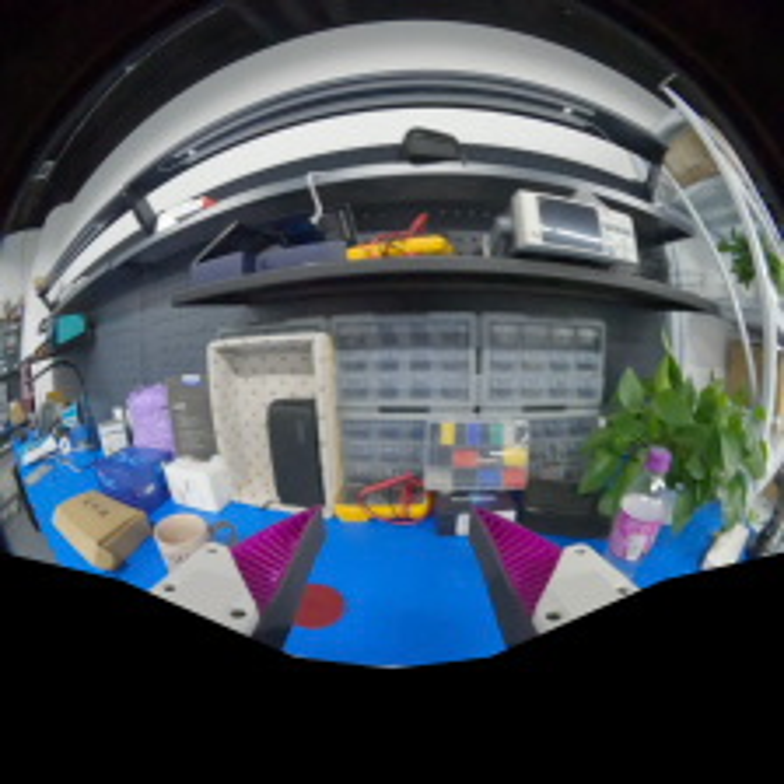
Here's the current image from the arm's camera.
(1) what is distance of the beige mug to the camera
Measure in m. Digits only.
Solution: 0.350
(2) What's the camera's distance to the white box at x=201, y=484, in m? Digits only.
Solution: 0.516
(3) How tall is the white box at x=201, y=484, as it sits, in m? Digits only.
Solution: 0.091
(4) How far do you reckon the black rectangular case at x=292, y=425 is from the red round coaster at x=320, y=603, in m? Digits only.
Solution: 0.307
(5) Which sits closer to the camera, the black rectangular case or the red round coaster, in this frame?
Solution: red round coaster
